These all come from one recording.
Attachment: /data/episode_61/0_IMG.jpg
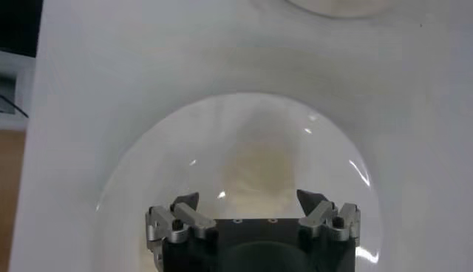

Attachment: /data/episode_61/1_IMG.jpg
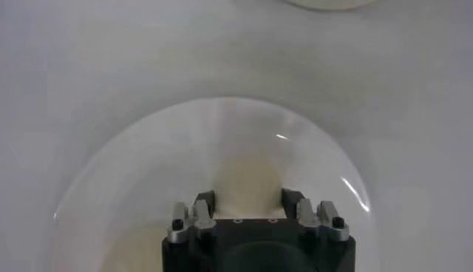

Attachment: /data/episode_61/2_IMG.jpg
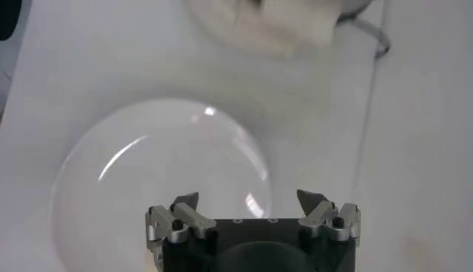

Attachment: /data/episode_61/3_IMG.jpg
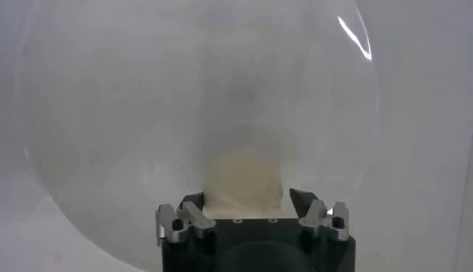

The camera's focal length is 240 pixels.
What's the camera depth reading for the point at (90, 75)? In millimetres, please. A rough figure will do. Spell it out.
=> One hundred ninety-three millimetres.
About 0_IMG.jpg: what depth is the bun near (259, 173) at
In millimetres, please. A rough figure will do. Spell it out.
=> Two hundred seventy-five millimetres.
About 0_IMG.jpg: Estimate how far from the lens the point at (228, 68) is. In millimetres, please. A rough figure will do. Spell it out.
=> Two hundred seventy-three millimetres.
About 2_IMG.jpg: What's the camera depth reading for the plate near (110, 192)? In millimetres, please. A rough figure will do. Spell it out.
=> Three hundred forty-seven millimetres.
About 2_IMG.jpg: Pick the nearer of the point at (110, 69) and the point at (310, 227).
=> The point at (310, 227).
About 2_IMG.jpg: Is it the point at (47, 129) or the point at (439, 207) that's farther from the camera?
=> The point at (439, 207).
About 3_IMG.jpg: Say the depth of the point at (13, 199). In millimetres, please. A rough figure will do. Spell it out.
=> One hundred ninety-eight millimetres.
